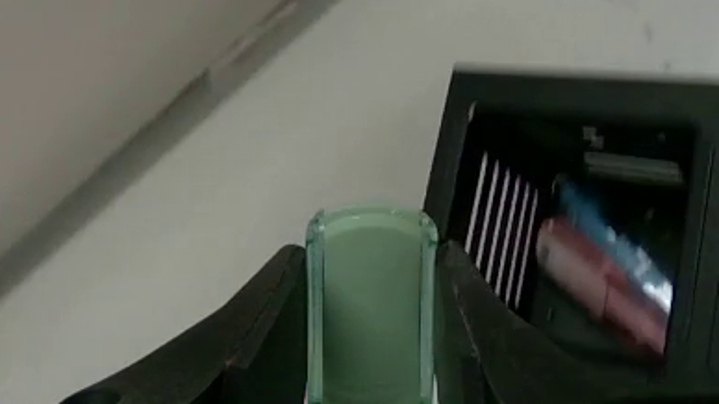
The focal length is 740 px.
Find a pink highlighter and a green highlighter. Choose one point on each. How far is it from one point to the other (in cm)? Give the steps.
Pink highlighter: pixel (571, 260), depth ≈ 30.9 cm
Green highlighter: pixel (369, 256), depth ≈ 14.9 cm
Offset across the image ≈ 8.1 cm
Depth offset = 30.9 − 14.9 = 16.0 cm
Distance = √(offset across the image² + depth offset²) = √(8.1² + 16.0²) = 17.9 cm
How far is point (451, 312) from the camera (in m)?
0.106
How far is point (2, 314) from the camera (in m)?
0.544
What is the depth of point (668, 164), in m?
0.270
